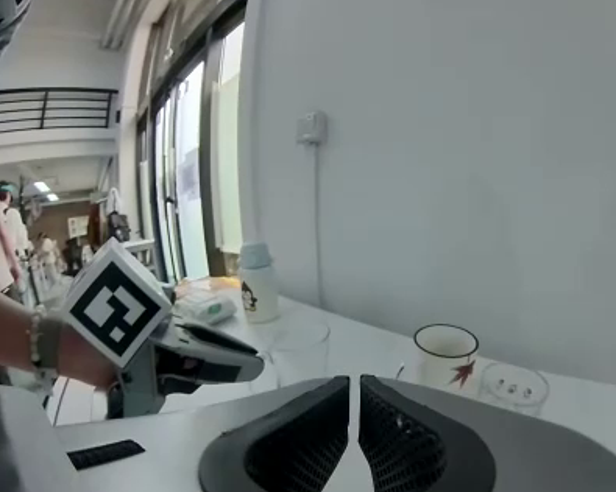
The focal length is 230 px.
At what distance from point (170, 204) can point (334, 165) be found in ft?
7.738

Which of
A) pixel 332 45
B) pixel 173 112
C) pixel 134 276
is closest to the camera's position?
pixel 134 276

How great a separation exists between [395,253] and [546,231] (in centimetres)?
33.6

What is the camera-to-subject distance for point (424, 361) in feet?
0.727

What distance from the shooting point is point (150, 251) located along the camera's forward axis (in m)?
3.047

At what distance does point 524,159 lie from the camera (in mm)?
323

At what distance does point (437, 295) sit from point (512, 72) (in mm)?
516

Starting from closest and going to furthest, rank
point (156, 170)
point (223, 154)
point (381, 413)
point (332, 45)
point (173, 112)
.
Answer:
point (381, 413) → point (332, 45) → point (223, 154) → point (173, 112) → point (156, 170)

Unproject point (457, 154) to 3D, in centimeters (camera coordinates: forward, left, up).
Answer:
(41.4, -30.4, 19.8)

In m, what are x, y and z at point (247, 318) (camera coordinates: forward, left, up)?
(0.546, 0.148, -0.170)

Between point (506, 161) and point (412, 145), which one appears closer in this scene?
point (506, 161)

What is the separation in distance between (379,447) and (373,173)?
567 millimetres

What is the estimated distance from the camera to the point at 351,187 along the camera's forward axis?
60.8 centimetres

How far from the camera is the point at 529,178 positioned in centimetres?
32.2

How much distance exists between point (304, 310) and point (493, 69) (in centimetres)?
71.1

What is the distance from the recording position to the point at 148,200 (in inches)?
119.77

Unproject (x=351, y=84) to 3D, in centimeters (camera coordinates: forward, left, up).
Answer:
(56.3, -10.2, 43.6)

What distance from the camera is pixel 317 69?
63.0 cm

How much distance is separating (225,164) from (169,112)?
153.0cm

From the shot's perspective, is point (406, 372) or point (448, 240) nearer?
point (406, 372)

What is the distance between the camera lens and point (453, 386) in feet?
0.650

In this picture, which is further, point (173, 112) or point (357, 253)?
point (173, 112)

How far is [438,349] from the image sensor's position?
24.0 cm
